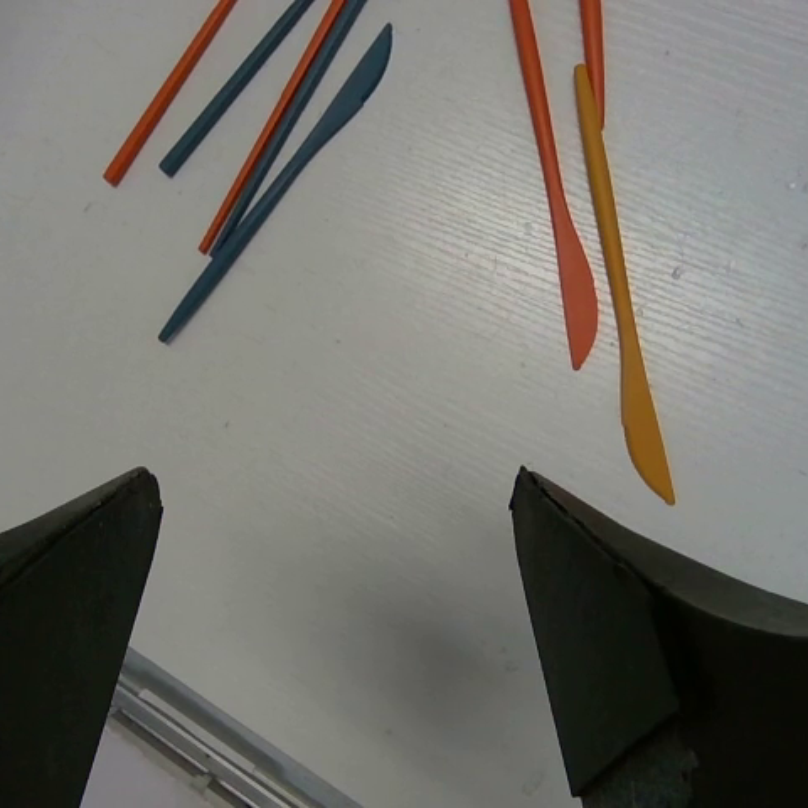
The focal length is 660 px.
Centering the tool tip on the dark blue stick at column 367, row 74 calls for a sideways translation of 7 millimetres to the right.
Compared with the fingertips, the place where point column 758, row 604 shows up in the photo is lower.
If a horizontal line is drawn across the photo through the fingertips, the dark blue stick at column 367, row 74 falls above it.
